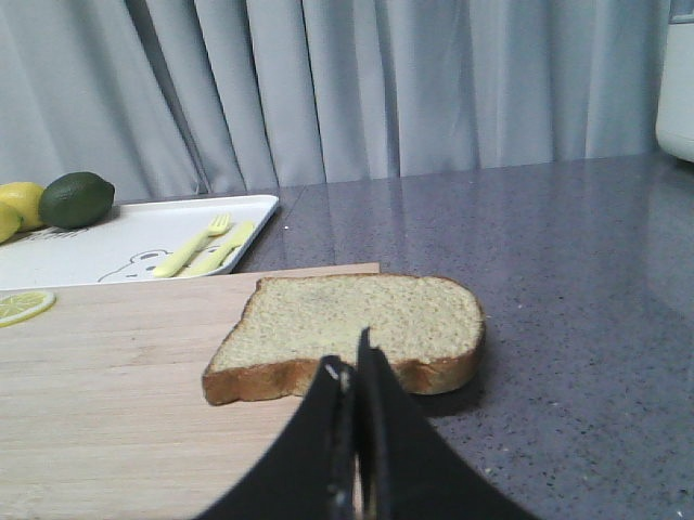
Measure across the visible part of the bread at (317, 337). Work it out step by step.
True size ≈ 14.0 cm
Edges: (222, 342), (483, 329)
Apparent size = sqrt((483 - 222)^2 + (342 - 329)^2) = 261 px
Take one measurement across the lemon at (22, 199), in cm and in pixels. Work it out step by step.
True size ≈ 6.0 cm
Edges: (22, 182), (22, 230)
Apparent size = 230 - 182 = 48 px
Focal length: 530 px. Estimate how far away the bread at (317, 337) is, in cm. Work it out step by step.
Depth = focal length * true size / apparent size = 530 * 14.0 / 261 = 28.4 cm
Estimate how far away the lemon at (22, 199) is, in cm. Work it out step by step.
Depth = focal length * true size / apparent size = 530 * 6.0 / 48 = 66.2 cm
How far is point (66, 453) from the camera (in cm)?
24.7
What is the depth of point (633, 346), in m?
0.304
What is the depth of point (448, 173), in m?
0.756
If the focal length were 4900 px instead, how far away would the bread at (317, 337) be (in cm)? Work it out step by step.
Depth = focal length * true size / apparent size = 4900 * 14.0 / 261 = 262.8 cm
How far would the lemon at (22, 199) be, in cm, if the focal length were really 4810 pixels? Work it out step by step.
Depth = focal length * true size / apparent size = 4810 * 6.0 / 48 = 601.2 cm
